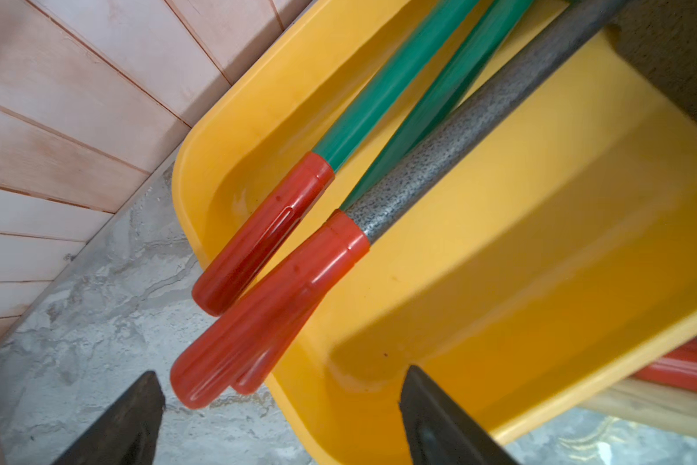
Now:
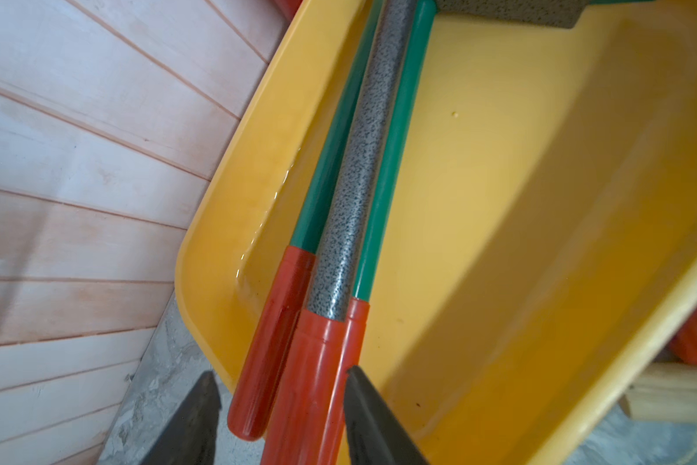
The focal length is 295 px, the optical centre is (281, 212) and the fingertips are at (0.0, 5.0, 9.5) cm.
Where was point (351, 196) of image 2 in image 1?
[444, 145]
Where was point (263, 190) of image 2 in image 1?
[291, 104]
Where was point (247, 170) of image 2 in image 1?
[287, 75]
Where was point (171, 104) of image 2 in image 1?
out of view
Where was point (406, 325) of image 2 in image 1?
[399, 284]
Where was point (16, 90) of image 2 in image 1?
out of view
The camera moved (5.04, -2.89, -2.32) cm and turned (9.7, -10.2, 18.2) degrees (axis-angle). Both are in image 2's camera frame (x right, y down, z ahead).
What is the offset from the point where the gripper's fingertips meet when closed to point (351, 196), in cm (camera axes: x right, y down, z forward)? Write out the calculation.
Match in image 1: (444, 145)
Lens distortion: small
With the camera's turn undone = (444, 145) rotated by (-9.7, 10.2, -18.2) degrees = (486, 131)
Disparity in x = 486 - 351 = 135 px
Pixels from centre = 486 - 281 = 205 px
Depth = (focal length · move right - pixels from centre · move ahead) / disparity = (295 · 5.04 - 205 · (-2.32)) / 135 = (1486.8 - (-475.6)) / 135 = 1962.4 / 135 = 14.5 cm
Right of the camera = (x - centre x) · depth / focal length = (351 - 281) · 14.5 / 295 = 3.4 cm
Down from the camera = (y - centre y) · depth / focal length = (196 - 212) · 14.5 / 295 = -0.8 cm
Offset = (right, down, depth) - fingertips = (3.4, -0.8, 14.5) - (0.0, 5.0, 9.5) = (3.4, -5.8, 5.0) cm
Between the fingers? no
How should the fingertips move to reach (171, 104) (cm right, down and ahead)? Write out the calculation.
Match in image 1: out of view, so can't triangulate
Estimated depth ≈ 28.3 cm
Right of the camera ≈ -10.5 cm
Down from the camera ≈ -9.8 cm
Offset = (right, down, depth) - fingertips = (-10.5, -9.8, 28.3) - (0.0, 5.0, 9.5) = (-10.5, -14.8, 18.8) cm
Between the fingers? no
